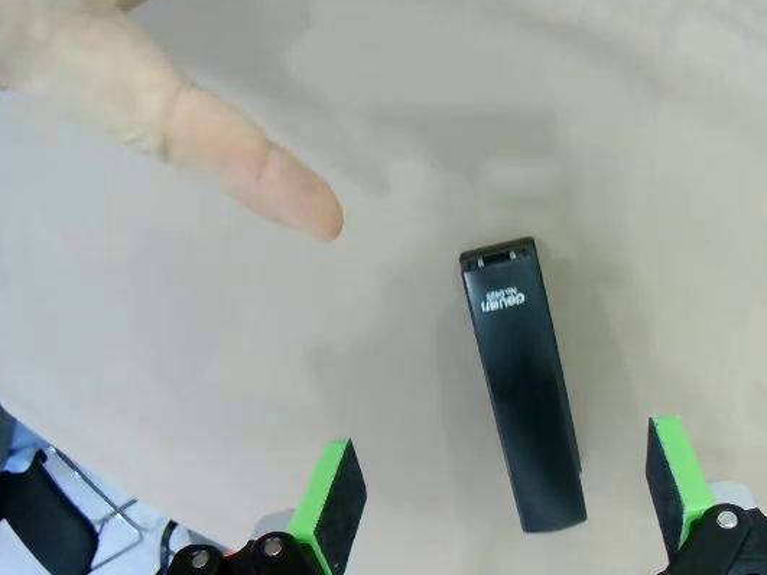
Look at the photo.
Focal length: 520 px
Hit the stapler sideways toward the farthest side edge of the frame. Which way is that, left or right?

left

To get the stapler more centred, should the arm rotate the camera a bit right?

yes

